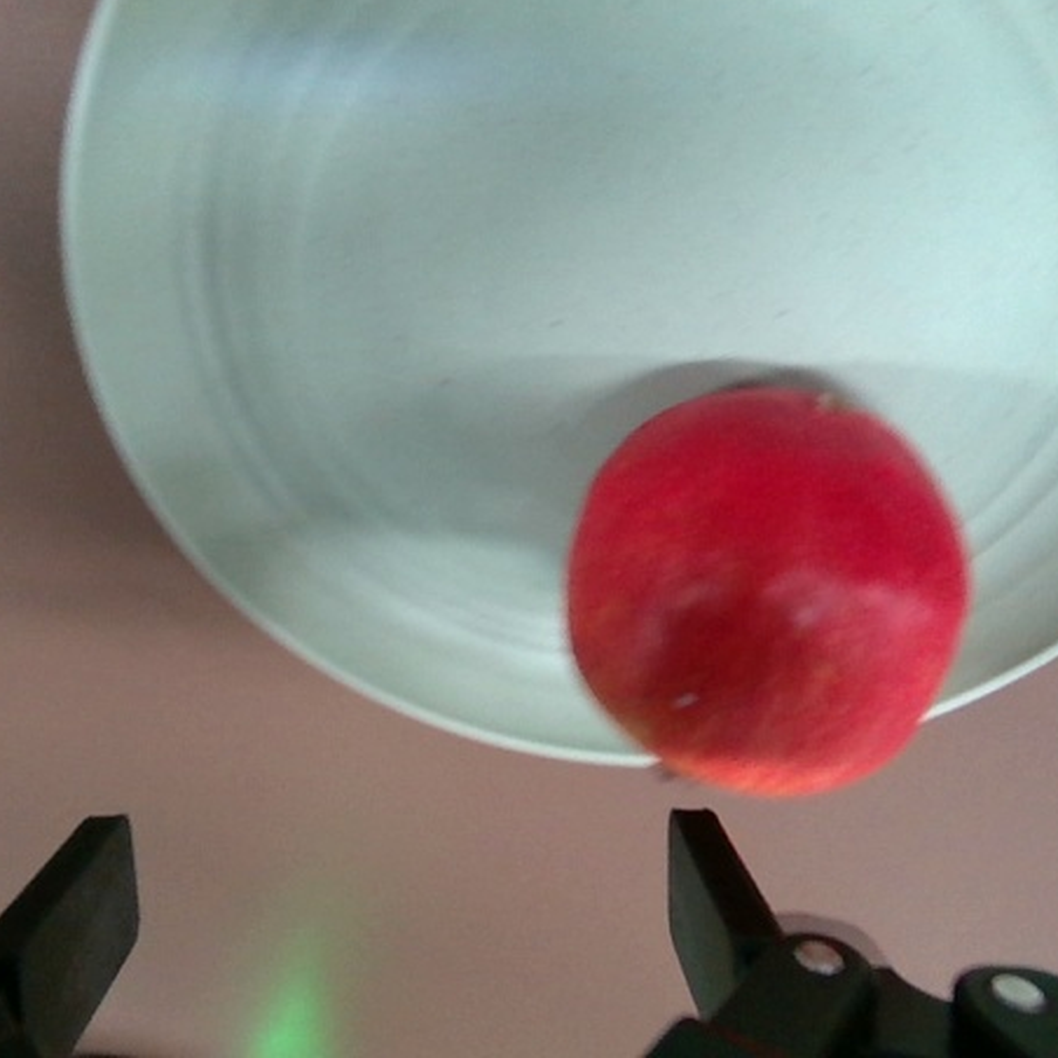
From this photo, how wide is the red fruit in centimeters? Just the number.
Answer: 7.5
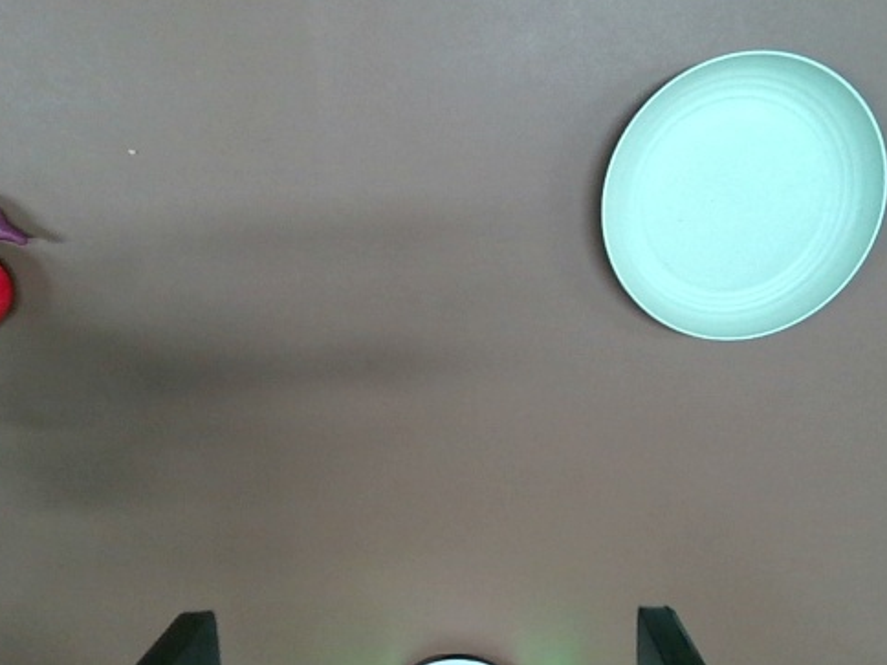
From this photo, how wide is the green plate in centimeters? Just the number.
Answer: 22.3
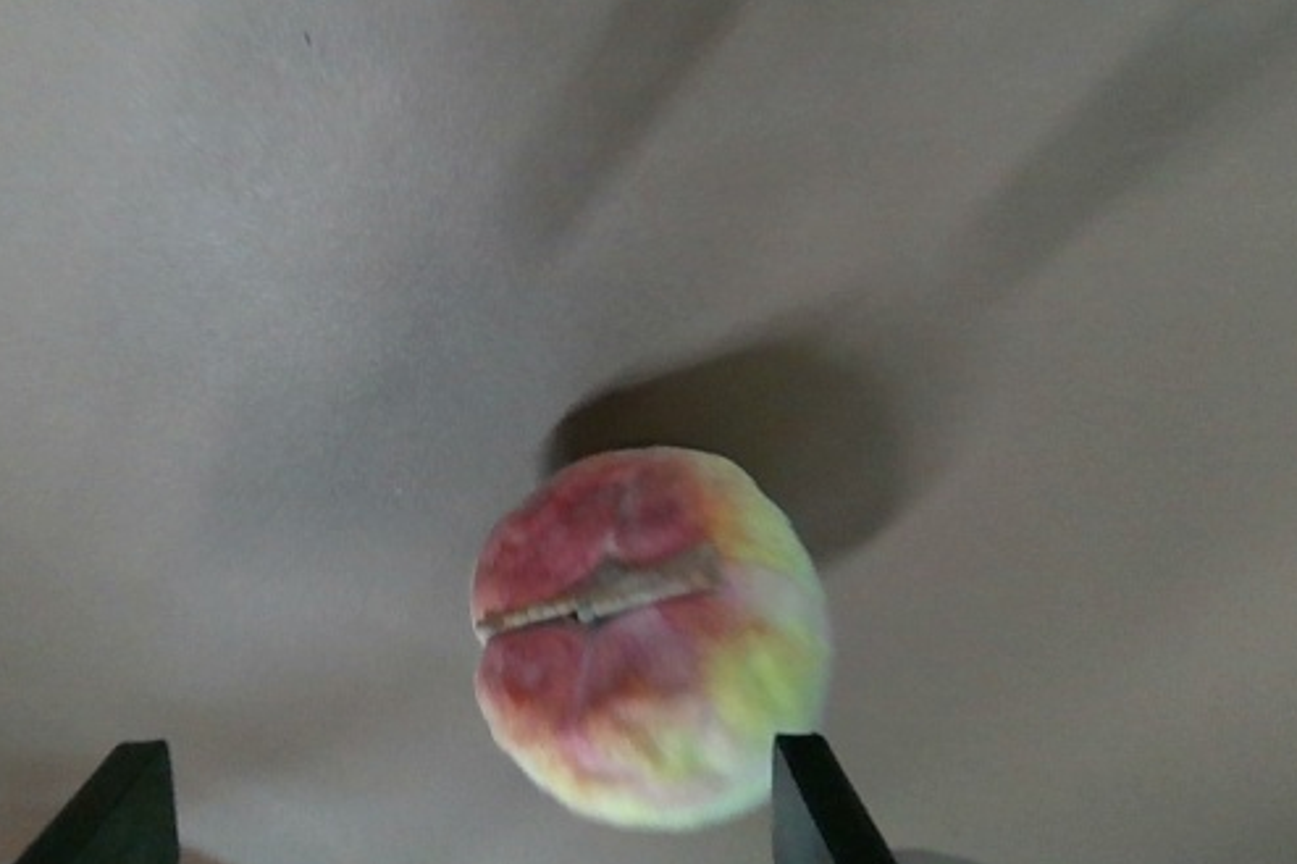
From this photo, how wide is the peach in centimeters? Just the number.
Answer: 6.6
